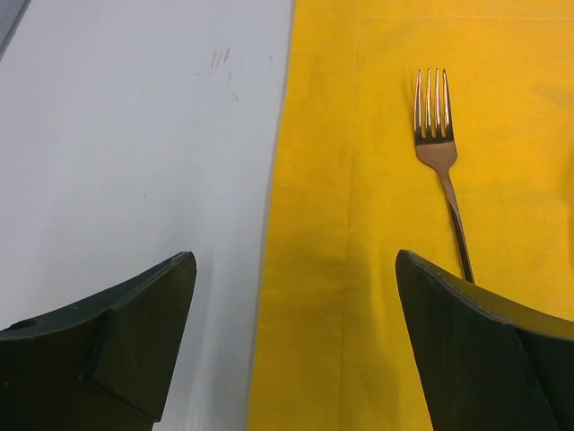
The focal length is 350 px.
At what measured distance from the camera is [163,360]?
116 mm

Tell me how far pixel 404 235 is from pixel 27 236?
0.21 meters

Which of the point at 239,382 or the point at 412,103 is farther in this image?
the point at 412,103

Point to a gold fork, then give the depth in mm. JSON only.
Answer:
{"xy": [436, 153], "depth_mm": 206}

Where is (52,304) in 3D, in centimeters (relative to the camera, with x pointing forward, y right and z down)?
(17.9, -12.4, 4.6)

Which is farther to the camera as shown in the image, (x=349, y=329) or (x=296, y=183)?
(x=296, y=183)

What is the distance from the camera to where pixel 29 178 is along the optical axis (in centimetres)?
21.2

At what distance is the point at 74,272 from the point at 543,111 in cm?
29.1

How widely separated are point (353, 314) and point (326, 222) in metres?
0.05

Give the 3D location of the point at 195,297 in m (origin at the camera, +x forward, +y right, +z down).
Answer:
(0.178, -0.049, 0.041)

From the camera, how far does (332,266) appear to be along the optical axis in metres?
0.18

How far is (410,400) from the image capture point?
15.6 centimetres

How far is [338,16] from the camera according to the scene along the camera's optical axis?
259mm

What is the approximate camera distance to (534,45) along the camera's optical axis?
0.783 feet

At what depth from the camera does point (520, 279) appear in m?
0.17

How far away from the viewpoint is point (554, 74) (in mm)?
227

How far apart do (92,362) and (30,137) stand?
0.21m

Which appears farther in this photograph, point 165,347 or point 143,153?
point 143,153
